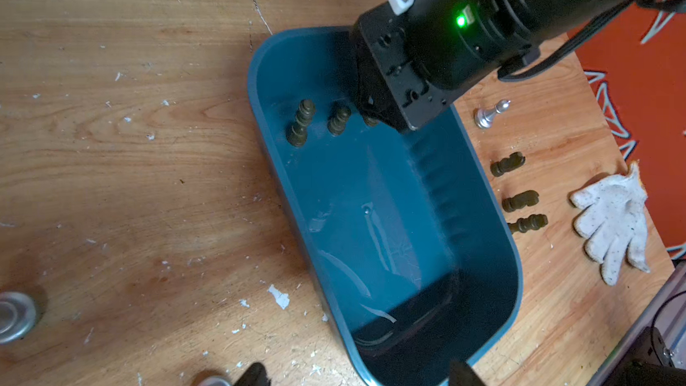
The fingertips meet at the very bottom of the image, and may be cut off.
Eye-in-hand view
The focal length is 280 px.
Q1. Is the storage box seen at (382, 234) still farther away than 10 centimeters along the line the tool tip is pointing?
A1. yep

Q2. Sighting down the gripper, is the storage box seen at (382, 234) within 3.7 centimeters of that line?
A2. nope

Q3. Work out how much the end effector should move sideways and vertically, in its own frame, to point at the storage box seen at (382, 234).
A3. 2.6 centimeters right; 4.1 centimeters down

